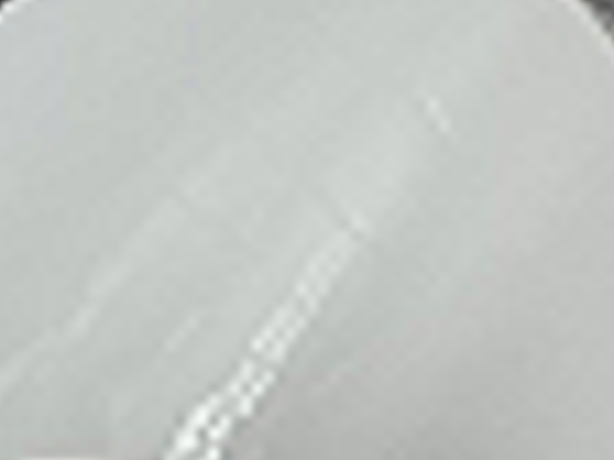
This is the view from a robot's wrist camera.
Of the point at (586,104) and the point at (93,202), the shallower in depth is the point at (93,202).
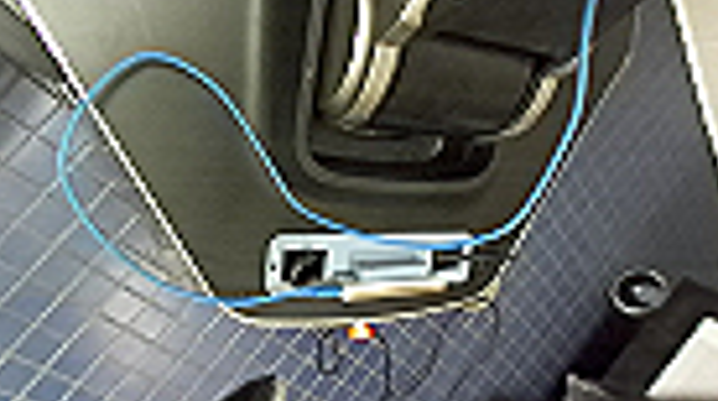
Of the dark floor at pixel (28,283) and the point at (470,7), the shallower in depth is the point at (470,7).
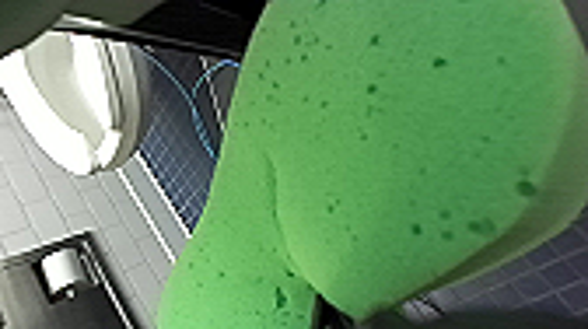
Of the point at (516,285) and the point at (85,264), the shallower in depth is the point at (516,285).
